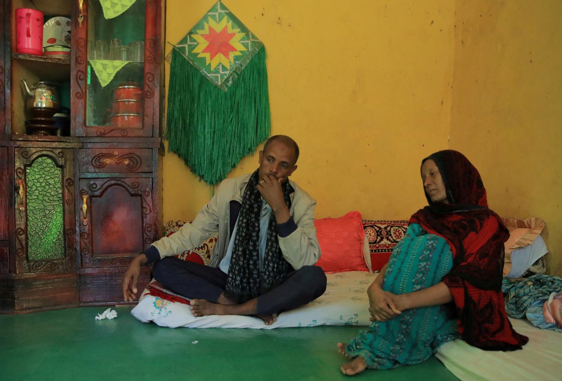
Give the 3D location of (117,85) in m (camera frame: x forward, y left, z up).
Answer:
(2.99, 1.01, 0.65)

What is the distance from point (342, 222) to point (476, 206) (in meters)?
1.59

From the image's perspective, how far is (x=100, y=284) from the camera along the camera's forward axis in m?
2.91

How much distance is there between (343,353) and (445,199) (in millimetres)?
777

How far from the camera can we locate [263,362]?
193 cm

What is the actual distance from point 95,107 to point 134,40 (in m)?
0.48

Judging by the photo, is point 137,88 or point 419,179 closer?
point 137,88

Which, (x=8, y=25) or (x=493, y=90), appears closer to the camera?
(x=8, y=25)

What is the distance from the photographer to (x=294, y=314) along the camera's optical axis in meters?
2.43

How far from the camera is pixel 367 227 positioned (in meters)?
3.58

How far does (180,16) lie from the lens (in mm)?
3555

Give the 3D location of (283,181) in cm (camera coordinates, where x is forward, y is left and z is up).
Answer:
(242, -1, 4)

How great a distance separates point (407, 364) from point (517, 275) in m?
1.21

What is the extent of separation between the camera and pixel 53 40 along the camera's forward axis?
9.99ft

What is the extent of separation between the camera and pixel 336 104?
12.5ft

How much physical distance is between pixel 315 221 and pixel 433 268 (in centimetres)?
158

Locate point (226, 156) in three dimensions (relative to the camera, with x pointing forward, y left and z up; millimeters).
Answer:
(3549, 399, 250)

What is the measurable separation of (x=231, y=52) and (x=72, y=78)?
3.83 ft

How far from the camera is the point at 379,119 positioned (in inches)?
153

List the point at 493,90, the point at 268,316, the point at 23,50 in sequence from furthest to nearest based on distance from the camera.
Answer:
1. the point at 493,90
2. the point at 23,50
3. the point at 268,316

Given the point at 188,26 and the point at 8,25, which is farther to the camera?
the point at 188,26

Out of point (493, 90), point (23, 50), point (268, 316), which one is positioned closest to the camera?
point (268, 316)

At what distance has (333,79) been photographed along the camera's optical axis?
12.4ft
